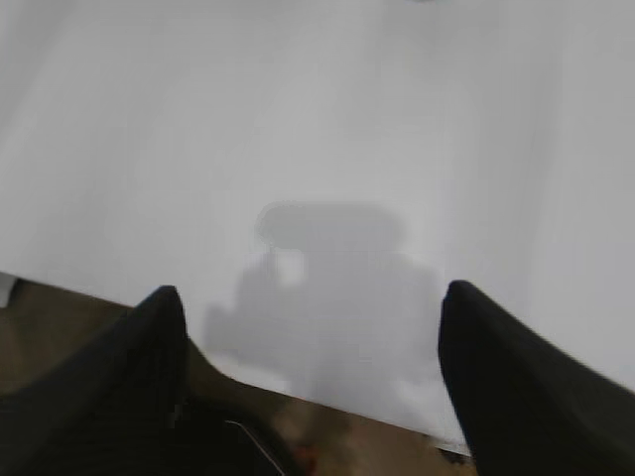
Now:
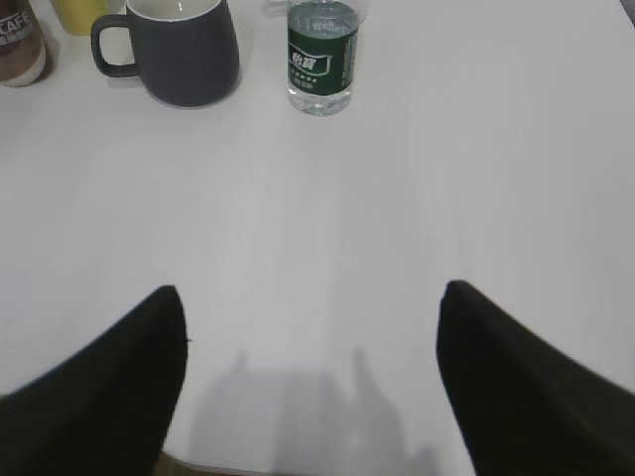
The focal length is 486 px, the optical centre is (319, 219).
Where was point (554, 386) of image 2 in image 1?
on the gripper
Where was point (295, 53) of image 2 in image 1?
out of view
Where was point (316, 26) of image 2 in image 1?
out of view
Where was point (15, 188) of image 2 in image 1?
[79, 68]
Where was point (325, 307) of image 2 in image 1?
[390, 247]
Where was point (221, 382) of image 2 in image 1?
[277, 308]
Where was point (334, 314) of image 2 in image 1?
[398, 255]
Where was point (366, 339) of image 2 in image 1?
[428, 287]
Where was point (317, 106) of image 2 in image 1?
out of view
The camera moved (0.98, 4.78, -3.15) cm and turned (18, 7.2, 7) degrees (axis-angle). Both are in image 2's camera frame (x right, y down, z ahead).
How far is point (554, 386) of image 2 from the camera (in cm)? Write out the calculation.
In image 1: it moves with the camera, so can't triangulate
Estimated depth: about 7.6 cm
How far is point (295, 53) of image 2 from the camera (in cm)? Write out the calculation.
In image 1: out of view, so can't triangulate
Estimated depth: about 37.6 cm
